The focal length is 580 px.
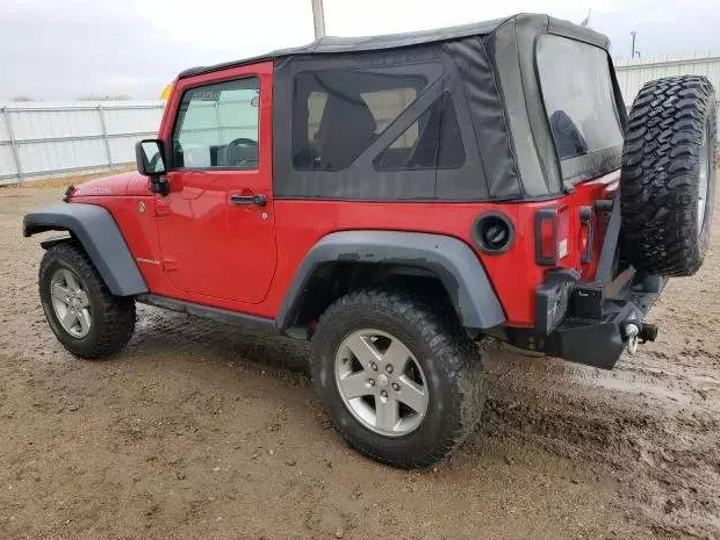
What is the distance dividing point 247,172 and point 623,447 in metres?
2.41

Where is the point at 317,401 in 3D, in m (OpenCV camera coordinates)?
(-0.26, 0.80, 3.54)

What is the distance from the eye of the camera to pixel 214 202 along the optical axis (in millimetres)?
3292

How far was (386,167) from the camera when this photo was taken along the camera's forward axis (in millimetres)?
2633

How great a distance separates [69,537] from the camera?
2.45m

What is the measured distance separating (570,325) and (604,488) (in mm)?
787

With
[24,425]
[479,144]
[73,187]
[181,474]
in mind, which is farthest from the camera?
[73,187]

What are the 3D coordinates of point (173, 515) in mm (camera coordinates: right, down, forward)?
(-828, 1088, 2570)

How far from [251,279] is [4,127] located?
17.8 metres

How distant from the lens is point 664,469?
8.93 feet

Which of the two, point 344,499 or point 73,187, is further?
point 73,187

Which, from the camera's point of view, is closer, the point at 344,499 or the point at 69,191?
the point at 344,499

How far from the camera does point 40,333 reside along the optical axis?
4912mm

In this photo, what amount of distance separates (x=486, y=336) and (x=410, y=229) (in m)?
0.63

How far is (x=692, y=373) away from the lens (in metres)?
3.61

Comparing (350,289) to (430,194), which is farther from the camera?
(350,289)

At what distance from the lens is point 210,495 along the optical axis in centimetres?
269

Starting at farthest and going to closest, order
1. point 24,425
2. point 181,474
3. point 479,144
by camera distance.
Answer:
point 24,425 > point 181,474 > point 479,144

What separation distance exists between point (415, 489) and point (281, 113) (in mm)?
1953

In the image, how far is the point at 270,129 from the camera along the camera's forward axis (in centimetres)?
301

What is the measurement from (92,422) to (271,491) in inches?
53.9

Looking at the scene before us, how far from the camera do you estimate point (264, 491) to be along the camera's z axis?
8.87 feet

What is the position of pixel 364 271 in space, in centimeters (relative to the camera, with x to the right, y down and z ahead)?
(2, 1, 293)
